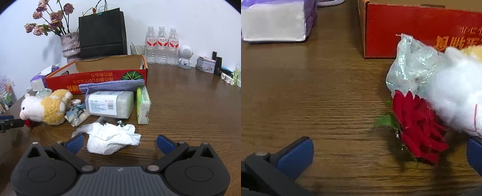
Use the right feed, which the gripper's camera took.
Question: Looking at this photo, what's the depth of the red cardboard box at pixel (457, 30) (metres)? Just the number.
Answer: 0.271

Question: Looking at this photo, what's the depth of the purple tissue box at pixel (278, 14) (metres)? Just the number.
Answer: 0.298

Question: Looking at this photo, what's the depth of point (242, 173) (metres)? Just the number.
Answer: 0.087

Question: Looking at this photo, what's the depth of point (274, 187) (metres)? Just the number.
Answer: 0.074

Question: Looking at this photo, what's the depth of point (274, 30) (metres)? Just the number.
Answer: 0.313

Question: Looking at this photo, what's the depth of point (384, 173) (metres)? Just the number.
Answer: 0.170

